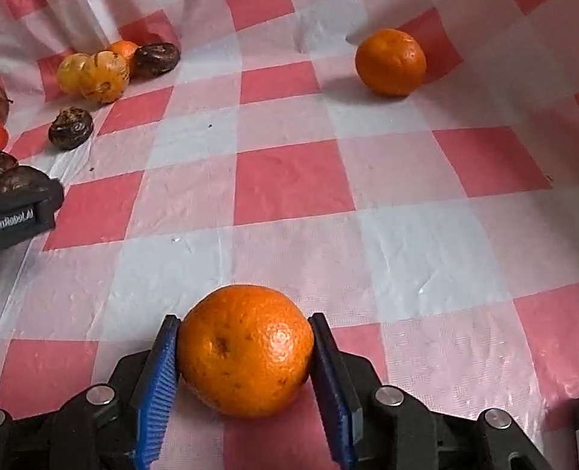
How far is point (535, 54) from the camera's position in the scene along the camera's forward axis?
0.163m

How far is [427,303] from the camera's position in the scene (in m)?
0.134

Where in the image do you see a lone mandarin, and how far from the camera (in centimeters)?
(390,61), 20.0 centimeters

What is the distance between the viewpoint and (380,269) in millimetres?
147

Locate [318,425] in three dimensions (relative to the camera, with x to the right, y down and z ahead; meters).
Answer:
(0.011, 0.062, 0.111)

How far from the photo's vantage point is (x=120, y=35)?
0.992 feet

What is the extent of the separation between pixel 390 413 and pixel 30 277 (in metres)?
0.189

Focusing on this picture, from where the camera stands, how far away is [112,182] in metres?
0.207

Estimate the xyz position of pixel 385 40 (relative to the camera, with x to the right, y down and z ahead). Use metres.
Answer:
(0.062, -0.119, 0.202)

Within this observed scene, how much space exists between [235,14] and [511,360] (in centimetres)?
32.7

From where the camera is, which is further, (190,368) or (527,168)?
(527,168)

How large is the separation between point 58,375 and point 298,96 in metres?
0.217

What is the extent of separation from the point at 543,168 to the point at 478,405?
13.8 centimetres

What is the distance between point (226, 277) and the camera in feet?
0.504

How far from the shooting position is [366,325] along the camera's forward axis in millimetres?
132

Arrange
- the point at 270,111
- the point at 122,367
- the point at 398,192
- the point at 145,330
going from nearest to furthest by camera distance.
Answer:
the point at 122,367 → the point at 145,330 → the point at 398,192 → the point at 270,111

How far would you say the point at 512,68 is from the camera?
0.597 feet

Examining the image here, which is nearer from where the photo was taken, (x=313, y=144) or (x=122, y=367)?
(x=122, y=367)
